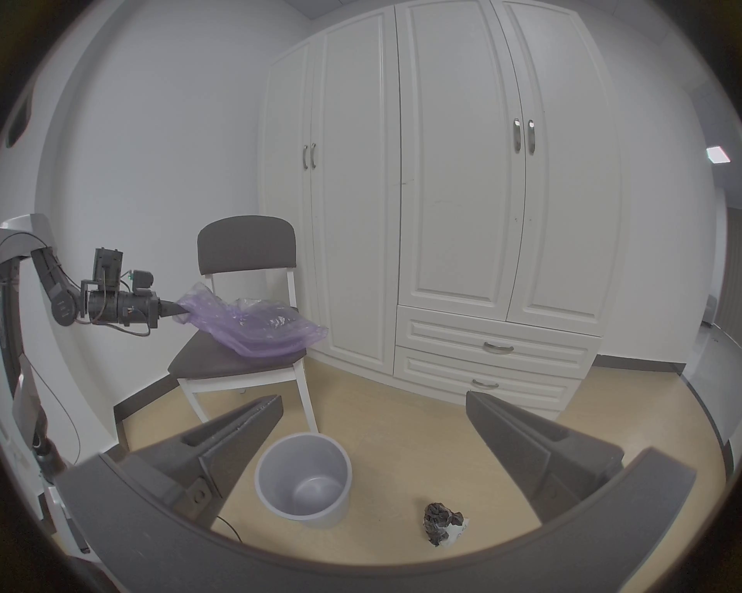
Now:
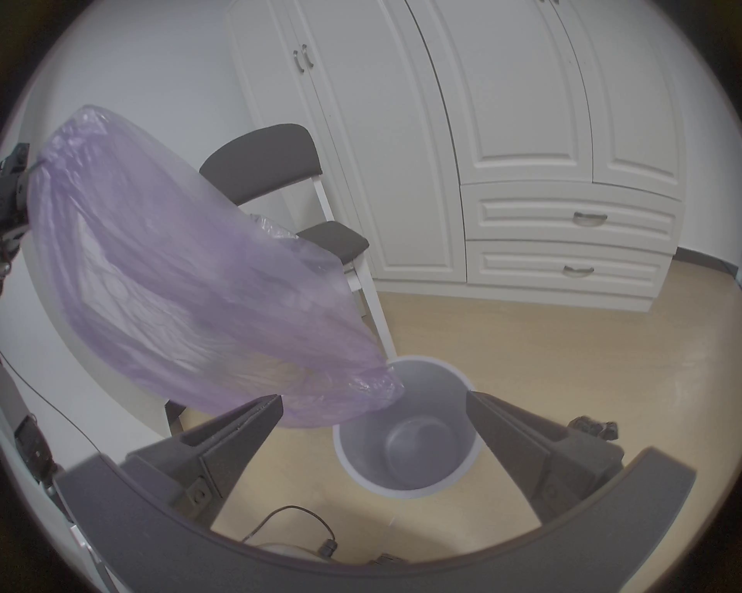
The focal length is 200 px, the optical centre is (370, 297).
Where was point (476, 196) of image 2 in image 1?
[408, 316]
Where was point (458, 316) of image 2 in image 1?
[380, 402]
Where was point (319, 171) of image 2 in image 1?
[293, 265]
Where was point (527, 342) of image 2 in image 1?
[428, 435]
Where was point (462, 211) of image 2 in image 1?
[396, 324]
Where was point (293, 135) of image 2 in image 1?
[280, 230]
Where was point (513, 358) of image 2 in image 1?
[412, 446]
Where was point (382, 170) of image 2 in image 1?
[343, 275]
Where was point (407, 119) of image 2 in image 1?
[370, 243]
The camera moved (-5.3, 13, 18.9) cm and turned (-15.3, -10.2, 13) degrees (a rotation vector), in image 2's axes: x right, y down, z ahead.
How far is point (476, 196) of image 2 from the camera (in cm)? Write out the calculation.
Same point in image 1: (408, 316)
Lens distortion: too large to triangulate
Estimated depth ≈ 52.3 cm
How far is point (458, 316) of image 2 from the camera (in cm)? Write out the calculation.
Same point in image 1: (380, 402)
Lens distortion: too large to triangulate
Estimated depth ≈ 72.1 cm
